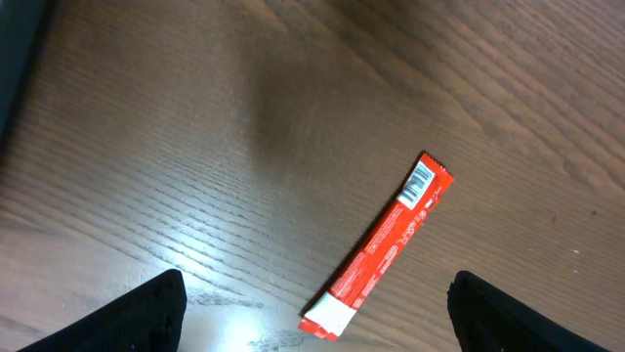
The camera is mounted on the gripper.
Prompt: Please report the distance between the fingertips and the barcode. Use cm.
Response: 16.1 cm

